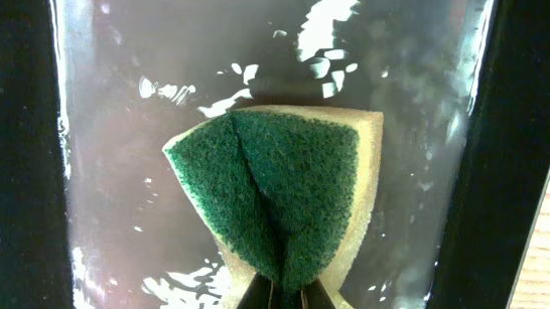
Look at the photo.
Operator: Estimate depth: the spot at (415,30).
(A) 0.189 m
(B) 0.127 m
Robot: (B) 0.127 m
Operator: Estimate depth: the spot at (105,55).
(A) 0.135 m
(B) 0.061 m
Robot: (A) 0.135 m
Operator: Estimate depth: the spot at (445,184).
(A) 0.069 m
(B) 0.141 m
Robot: (B) 0.141 m
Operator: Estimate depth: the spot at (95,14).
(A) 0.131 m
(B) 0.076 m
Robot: (A) 0.131 m
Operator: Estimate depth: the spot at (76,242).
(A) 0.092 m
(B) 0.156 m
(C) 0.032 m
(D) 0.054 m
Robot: (B) 0.156 m
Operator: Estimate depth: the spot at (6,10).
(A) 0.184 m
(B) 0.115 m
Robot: (B) 0.115 m
